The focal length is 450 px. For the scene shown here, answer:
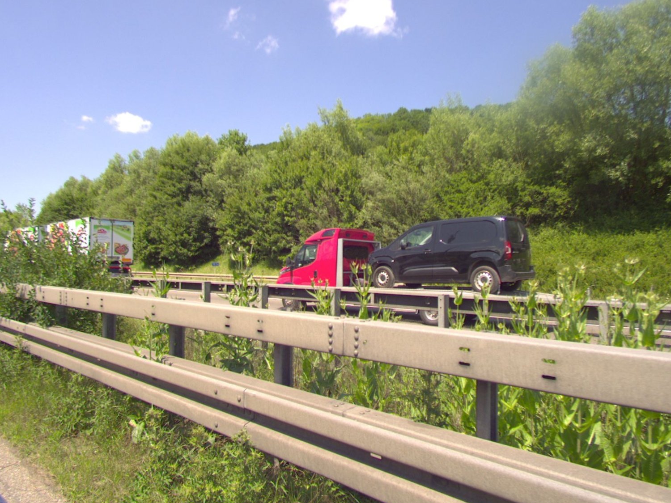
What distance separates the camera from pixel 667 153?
72.2 feet

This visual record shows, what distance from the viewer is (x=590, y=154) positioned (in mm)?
20890

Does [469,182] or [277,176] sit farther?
[277,176]

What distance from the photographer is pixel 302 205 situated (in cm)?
3049

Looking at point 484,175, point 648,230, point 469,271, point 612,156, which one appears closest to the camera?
point 469,271

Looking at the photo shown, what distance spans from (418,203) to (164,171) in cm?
3035

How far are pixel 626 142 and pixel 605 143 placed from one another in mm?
801

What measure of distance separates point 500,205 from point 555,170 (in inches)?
173

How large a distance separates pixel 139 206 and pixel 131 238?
90.3ft

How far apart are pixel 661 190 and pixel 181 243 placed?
36.1 m

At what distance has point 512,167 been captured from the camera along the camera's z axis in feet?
89.3

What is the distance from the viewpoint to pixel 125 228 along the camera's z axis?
82.0 feet

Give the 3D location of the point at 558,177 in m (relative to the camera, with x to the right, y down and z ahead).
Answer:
(12.43, -3.99, 25.29)

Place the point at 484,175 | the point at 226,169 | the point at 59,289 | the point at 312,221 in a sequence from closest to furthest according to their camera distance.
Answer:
1. the point at 59,289
2. the point at 484,175
3. the point at 312,221
4. the point at 226,169

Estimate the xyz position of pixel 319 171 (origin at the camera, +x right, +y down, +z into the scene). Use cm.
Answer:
(-121, -587, 3353)

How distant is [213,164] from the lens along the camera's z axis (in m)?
45.9

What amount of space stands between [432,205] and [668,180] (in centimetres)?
1185

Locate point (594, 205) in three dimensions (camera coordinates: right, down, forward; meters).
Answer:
(13.62, -2.33, 23.94)

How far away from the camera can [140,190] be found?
174 ft

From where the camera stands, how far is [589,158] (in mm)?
20775

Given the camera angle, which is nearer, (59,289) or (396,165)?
(59,289)

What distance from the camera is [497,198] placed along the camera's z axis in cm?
2470

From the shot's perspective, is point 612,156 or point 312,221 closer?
point 612,156
